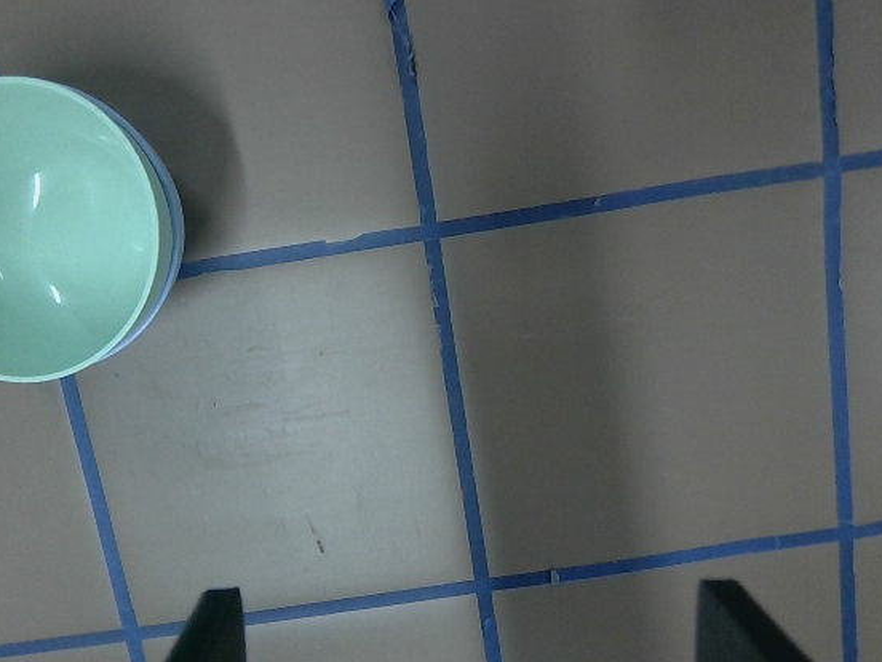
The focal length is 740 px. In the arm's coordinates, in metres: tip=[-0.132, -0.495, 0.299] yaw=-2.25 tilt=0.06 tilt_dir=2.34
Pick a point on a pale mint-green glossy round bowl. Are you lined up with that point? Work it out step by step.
Pale mint-green glossy round bowl: pixel (31, 219)
Going straight down, the gripper lands at: (433, 344)
Gap right in the image ≈ -0.237 m
Gap up in the image ≈ 0.083 m
Image right, in the arm's axes = (cos(yaw), sin(yaw)) = (cos(-2.25), sin(-2.25)) = (-0.628, -0.778)
Image up, in the arm's axes = (-sin(yaw), cos(yaw)) = (0.778, -0.628)
Move = gap right × image right + gap up × image up = -0.237 × (-0.628, -0.778) + 0.083 × (0.778, -0.628) = (0.213, 0.132) m
Goal = tip + move = (-0.132, -0.495) + (0.213, 0.132) = (0.081, -0.363) m
Distance to move = √(0.213² + 0.132²) = 0.251 m
Lined up (within 0.02 m)? 0.251 ≥ 0.02, so no
